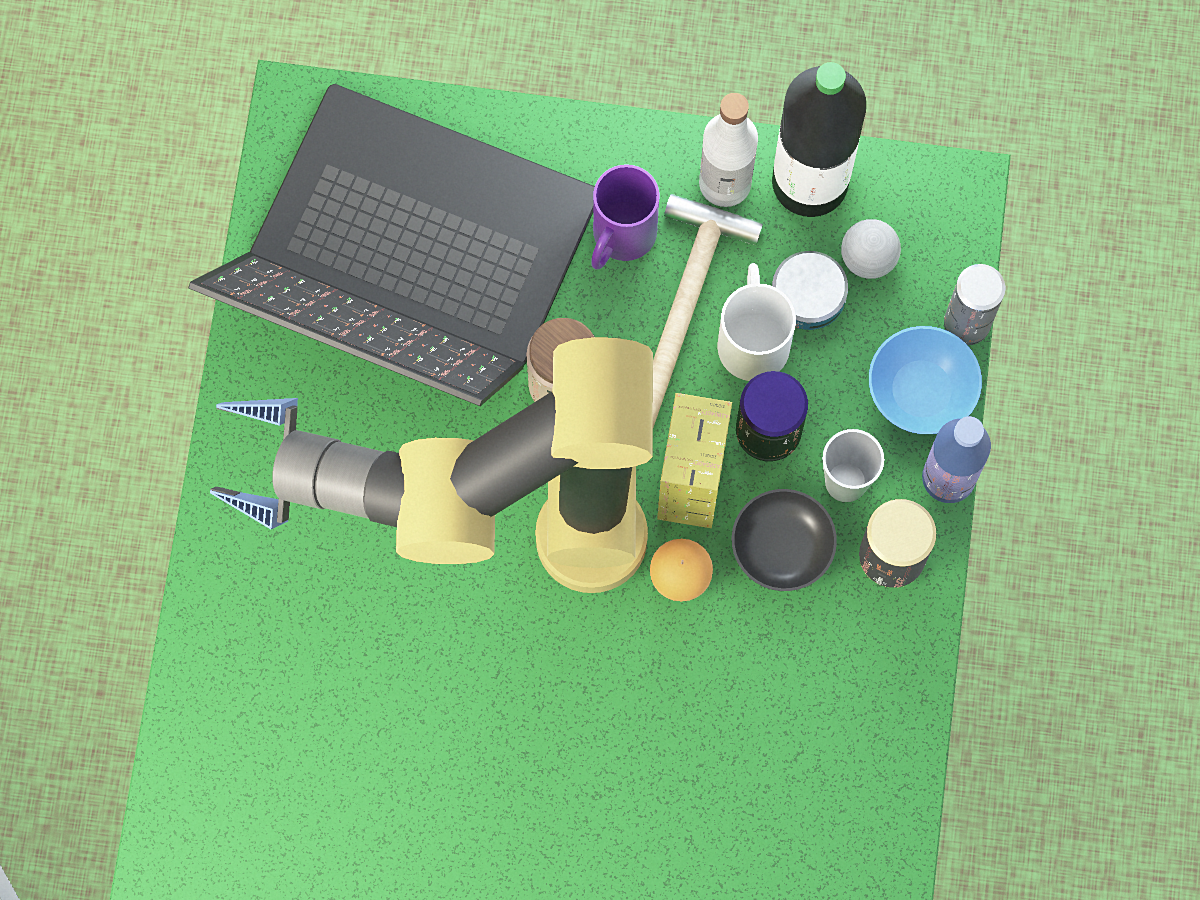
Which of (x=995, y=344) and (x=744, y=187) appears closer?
(x=744, y=187)

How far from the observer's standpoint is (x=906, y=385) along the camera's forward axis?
3.42 meters

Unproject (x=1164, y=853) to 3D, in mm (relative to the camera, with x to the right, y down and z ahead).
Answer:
(773, 553, 4177)

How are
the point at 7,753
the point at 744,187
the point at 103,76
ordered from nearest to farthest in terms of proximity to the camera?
the point at 744,187, the point at 7,753, the point at 103,76

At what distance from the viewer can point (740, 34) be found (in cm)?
450.1

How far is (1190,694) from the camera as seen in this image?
4237mm

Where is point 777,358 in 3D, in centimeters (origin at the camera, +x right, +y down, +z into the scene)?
(19.6, -10.1, 336.1)

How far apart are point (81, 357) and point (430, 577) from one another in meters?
1.18

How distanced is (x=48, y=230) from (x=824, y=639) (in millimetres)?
1586

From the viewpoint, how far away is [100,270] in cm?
439.9

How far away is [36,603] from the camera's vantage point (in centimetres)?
426.6

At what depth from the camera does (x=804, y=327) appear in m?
3.43

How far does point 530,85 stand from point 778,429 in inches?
52.16

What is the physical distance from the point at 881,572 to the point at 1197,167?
1.39 m

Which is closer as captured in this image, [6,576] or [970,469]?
[970,469]

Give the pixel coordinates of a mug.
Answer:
[624, 214]

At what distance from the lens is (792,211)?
3.47 metres

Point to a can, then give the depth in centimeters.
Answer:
(897,543), 325.9 centimeters

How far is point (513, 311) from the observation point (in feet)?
11.26
